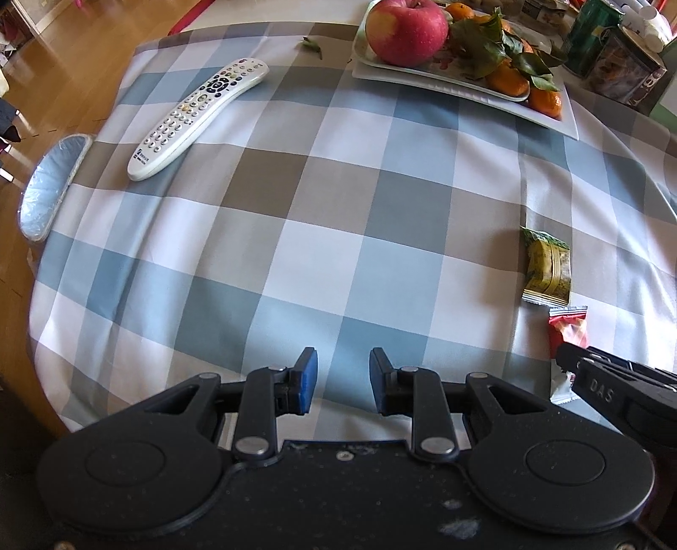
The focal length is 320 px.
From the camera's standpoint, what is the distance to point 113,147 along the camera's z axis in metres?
0.291

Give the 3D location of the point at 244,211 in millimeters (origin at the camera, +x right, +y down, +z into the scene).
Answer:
(-88, -58, 258)

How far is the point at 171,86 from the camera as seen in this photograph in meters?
0.311

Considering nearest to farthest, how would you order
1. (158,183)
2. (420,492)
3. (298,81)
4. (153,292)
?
(420,492)
(153,292)
(158,183)
(298,81)

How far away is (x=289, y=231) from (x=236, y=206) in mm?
56

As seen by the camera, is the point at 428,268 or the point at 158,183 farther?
the point at 158,183

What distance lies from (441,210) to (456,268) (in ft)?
0.167

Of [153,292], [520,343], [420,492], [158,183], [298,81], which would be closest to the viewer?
[420,492]

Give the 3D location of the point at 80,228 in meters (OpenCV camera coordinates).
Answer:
(-0.309, -0.058, 0.265)

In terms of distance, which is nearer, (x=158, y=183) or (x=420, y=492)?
(x=420, y=492)

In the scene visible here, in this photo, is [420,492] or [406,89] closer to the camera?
[420,492]

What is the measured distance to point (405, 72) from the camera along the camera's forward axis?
10.43 inches

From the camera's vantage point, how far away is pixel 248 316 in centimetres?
23.6

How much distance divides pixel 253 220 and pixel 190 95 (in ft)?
0.568

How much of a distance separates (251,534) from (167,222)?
0.930 feet

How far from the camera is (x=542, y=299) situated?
0.217m

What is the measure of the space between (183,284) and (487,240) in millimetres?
259

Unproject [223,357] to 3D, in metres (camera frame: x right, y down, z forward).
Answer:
(-0.097, 0.061, 0.229)

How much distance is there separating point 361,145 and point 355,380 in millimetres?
201

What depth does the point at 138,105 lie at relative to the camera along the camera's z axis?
0.307 meters

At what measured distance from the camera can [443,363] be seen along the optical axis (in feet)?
0.733

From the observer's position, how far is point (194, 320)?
0.237 metres

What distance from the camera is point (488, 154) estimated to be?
0.264m
